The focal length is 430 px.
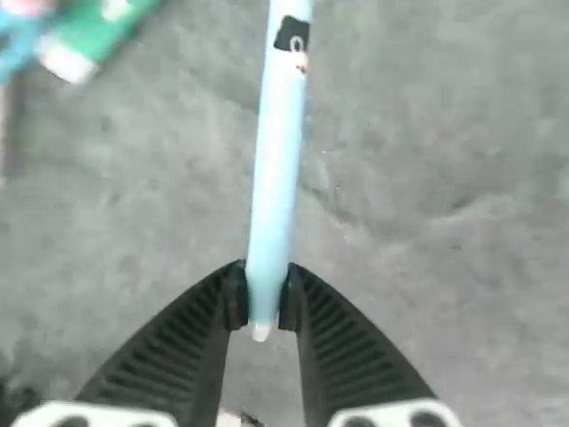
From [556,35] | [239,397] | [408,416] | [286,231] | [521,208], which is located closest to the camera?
[408,416]

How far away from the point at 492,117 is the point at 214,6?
0.435 ft

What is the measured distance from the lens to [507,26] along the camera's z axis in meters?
0.184

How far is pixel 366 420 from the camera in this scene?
76 millimetres

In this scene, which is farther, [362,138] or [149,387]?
[362,138]

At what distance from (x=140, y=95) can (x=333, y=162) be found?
0.300 feet

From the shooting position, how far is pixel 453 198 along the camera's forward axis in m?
0.211

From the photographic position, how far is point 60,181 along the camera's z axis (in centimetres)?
20.7

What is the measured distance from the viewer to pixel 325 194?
0.210 meters

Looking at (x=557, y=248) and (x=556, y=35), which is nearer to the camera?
(x=556, y=35)

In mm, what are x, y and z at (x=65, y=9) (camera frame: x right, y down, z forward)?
(-83, -77, 165)

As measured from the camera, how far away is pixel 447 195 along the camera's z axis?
0.689ft

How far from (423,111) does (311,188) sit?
6.2 centimetres

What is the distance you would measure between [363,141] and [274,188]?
102mm

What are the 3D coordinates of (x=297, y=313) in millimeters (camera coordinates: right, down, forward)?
(4, 27, 117)

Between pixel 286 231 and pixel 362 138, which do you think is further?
pixel 362 138

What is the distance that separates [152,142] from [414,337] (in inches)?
6.65

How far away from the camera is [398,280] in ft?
0.738

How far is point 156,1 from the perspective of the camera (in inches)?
7.04

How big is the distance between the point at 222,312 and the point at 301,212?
108mm

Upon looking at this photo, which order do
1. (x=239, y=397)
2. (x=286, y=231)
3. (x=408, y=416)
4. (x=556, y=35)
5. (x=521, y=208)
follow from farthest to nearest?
(x=239, y=397)
(x=521, y=208)
(x=556, y=35)
(x=286, y=231)
(x=408, y=416)

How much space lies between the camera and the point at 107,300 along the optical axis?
22.8 cm

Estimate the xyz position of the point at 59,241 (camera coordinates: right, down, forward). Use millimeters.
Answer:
(-111, 14, 217)
